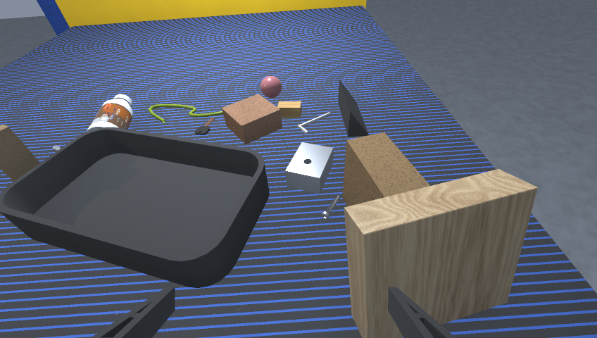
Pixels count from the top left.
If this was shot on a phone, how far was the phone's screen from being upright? around 42°
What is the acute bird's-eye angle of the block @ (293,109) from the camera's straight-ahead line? around 82°
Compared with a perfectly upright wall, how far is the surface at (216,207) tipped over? around 90°
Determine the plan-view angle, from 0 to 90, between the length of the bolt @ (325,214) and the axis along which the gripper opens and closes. around 57°
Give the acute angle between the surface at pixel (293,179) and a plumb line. around 0°
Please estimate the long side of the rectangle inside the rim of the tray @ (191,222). around 264 millimeters
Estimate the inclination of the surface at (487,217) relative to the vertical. around 17°
